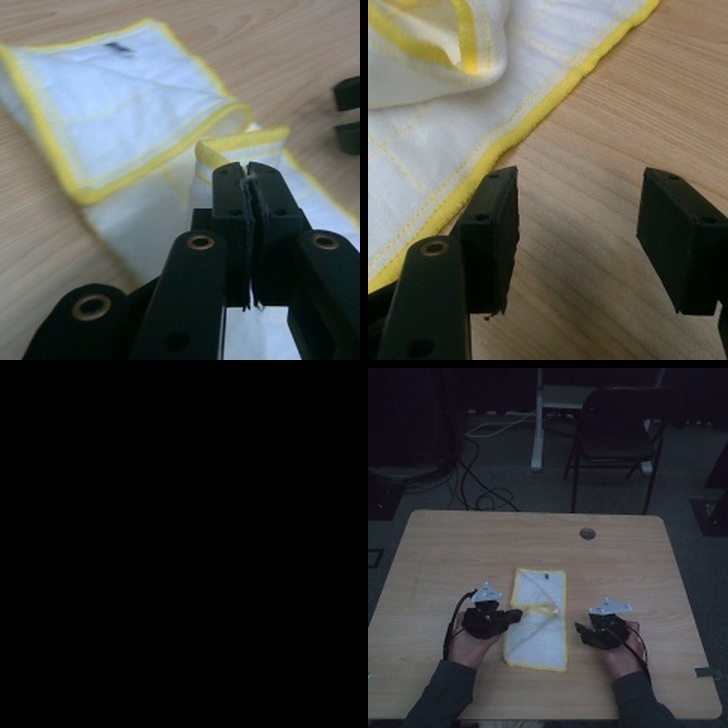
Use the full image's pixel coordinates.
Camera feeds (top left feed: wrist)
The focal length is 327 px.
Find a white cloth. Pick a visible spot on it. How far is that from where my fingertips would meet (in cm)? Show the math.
Where the fingertips would meet: at (242, 186), depth ≈ 11.2 cm
White cloth: at (113, 119), depth ≈ 18.1 cm
Ahead = object depth - fingertip depth = 18.1 - 11.2 = 6.9 cm
Right of the fingertips ≈ -6.5 cm
Down from the fingertips ≈ -3.6 cm
Total distance = √(ahead² + right² + down²) = √(6.9² + (-6.5)² + (-3.6)²) = 10.1 cm
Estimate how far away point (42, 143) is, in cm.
16.3
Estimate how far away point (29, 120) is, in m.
0.18
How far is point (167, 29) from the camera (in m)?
0.27
